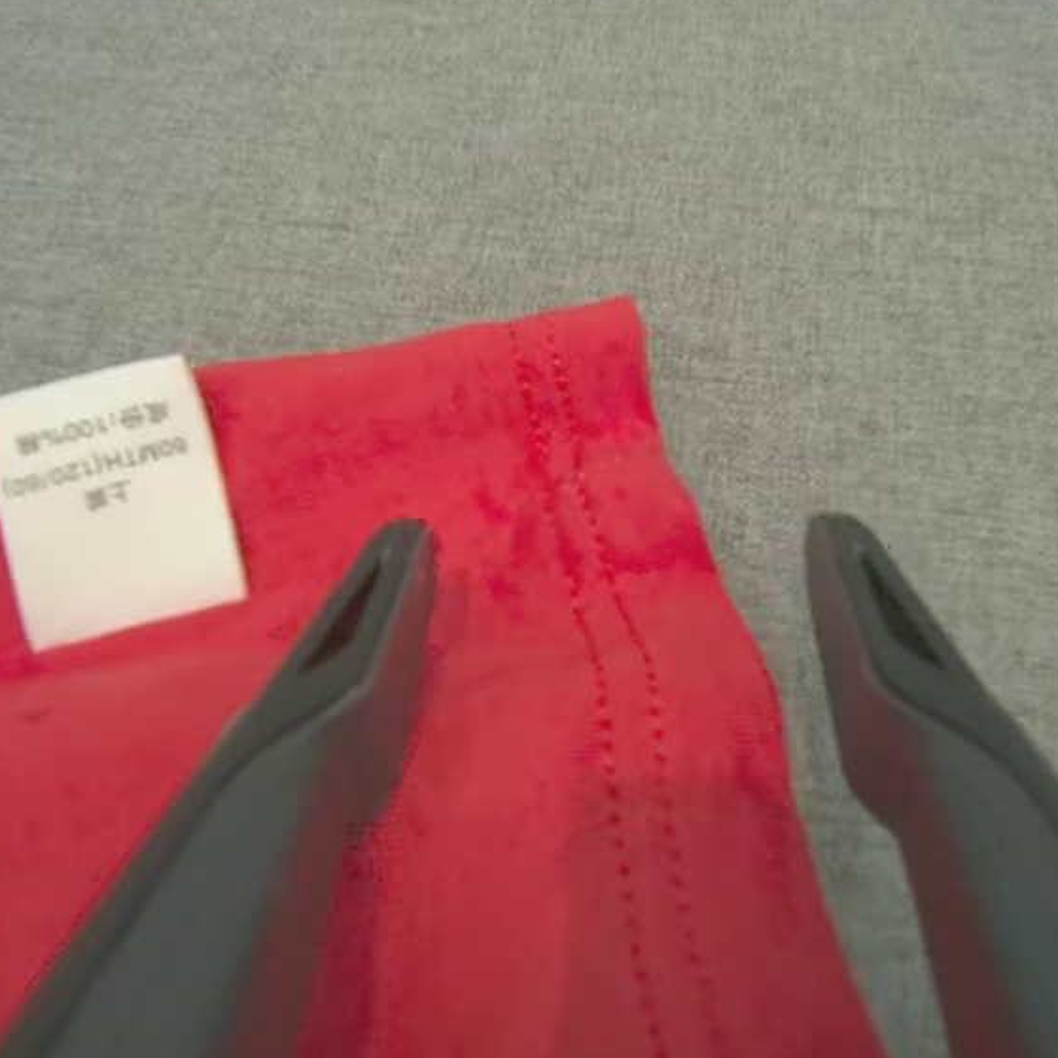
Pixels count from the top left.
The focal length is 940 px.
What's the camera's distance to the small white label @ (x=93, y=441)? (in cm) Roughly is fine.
13

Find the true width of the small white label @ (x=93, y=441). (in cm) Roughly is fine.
3

